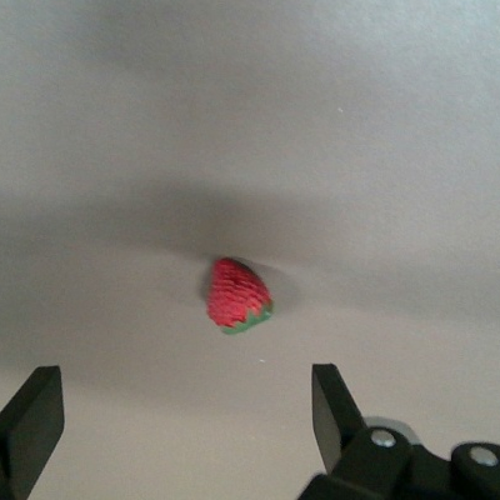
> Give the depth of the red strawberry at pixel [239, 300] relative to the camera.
238 millimeters
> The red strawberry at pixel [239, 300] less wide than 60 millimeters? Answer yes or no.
Yes
